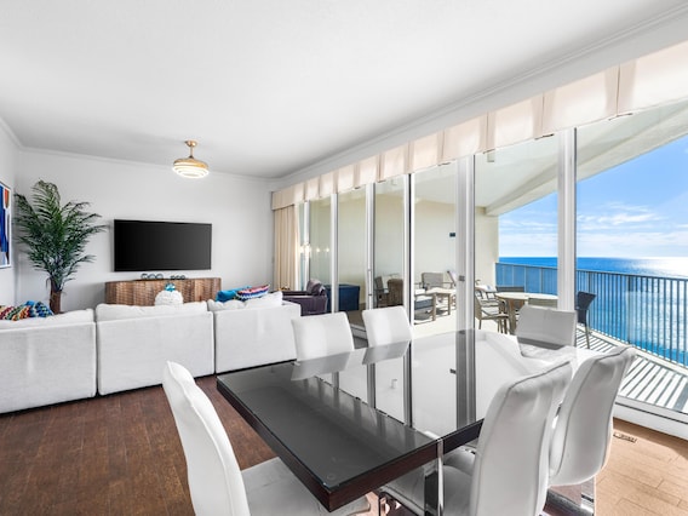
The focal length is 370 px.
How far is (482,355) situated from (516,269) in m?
1.63

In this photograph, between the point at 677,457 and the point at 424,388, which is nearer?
the point at 424,388

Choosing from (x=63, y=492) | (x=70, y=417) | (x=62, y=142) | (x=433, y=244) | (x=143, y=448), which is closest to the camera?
(x=63, y=492)

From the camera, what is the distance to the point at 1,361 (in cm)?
274

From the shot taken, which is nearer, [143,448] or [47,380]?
[143,448]

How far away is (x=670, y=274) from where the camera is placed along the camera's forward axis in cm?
249

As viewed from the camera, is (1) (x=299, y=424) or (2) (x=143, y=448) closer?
(1) (x=299, y=424)

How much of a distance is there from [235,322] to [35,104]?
3.04 meters

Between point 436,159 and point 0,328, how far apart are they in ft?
13.1

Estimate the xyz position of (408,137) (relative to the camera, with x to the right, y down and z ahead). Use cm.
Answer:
(77, -142, 429)

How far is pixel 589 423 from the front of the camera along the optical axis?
4.26ft

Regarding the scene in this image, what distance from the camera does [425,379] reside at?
171 centimetres

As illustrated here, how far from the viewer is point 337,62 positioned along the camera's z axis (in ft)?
9.47

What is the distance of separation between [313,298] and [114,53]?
11.4ft

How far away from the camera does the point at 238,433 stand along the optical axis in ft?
8.36

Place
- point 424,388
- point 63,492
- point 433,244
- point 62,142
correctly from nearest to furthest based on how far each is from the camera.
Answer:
point 424,388
point 63,492
point 433,244
point 62,142

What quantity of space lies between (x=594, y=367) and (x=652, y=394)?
2027 millimetres

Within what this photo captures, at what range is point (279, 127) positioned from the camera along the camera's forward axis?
445cm

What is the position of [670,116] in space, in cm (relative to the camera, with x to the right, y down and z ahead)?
(224, -97, 248)

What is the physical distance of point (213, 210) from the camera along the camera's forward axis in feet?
22.8

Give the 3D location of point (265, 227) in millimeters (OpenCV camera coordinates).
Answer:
(-1605, -636, 7562)

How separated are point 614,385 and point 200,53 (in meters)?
3.23

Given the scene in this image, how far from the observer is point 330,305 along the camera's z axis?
5.99 meters
